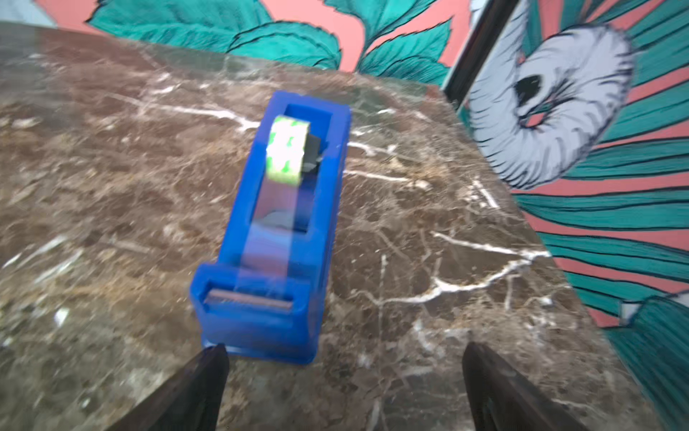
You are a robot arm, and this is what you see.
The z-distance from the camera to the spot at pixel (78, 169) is 17.9 cm.
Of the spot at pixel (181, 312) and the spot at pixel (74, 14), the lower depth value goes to the spot at pixel (181, 312).
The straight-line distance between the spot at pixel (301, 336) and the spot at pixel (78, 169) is 21.1 cm.
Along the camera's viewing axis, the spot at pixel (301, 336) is 10.2 cm out.
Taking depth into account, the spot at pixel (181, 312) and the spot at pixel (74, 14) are 42.1 cm apart.
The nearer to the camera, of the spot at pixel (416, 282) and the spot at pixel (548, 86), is the spot at pixel (416, 282).
